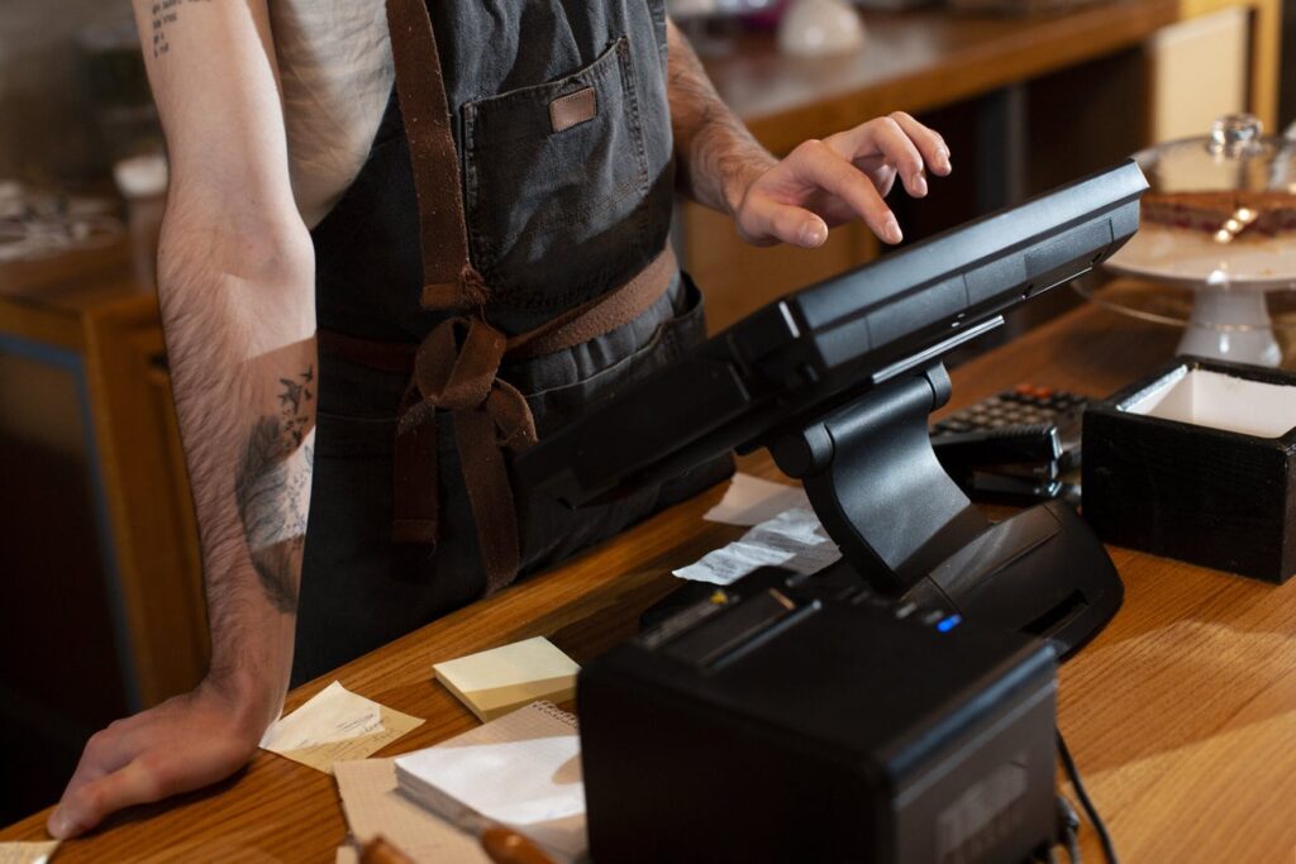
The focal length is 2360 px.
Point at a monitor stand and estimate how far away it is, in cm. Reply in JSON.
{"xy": [940, 521], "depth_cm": 139.4}
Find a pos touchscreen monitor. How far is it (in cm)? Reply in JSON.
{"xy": [878, 410], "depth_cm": 135.7}
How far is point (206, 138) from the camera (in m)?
1.35
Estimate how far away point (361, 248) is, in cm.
155.8
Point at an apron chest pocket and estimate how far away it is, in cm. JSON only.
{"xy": [558, 184], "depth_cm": 157.2}
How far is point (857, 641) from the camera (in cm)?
117.3
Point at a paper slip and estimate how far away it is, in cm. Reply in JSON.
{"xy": [768, 550], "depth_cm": 152.7}
